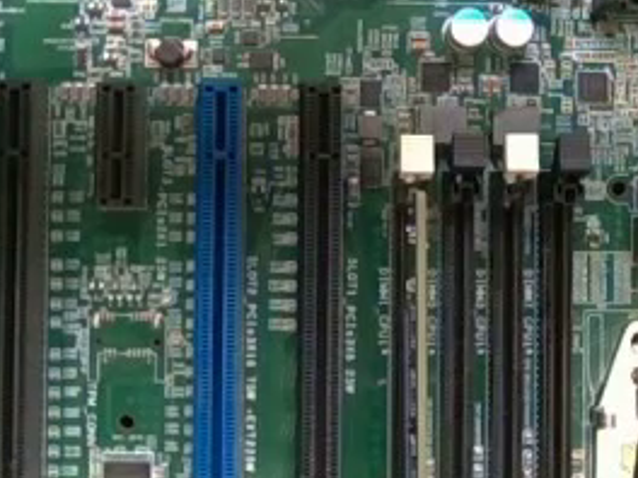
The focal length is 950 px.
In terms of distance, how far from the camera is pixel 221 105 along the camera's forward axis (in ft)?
0.644

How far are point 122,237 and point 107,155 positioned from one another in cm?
1.8

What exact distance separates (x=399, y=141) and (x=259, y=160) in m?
0.030

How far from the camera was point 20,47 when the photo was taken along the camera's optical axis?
0.200 metres

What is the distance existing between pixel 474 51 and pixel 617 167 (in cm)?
3.9

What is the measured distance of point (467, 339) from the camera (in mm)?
201

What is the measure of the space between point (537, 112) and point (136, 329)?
0.096m

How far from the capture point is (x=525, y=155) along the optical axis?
7.14 inches

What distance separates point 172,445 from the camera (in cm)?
20.3

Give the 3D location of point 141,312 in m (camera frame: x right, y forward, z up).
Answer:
(-0.037, 0.202, -0.015)

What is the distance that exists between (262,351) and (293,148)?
1.70 inches

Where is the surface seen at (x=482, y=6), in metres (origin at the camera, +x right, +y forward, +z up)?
(0.035, 0.200, 0.050)

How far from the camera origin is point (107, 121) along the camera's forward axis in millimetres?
196

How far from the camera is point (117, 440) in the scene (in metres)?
0.203

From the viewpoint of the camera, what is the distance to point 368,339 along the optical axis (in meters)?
0.203

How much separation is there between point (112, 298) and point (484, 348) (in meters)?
0.079

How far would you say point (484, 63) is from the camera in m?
0.200

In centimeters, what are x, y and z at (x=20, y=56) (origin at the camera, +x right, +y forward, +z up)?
(-6.3, 20.0, 3.9)
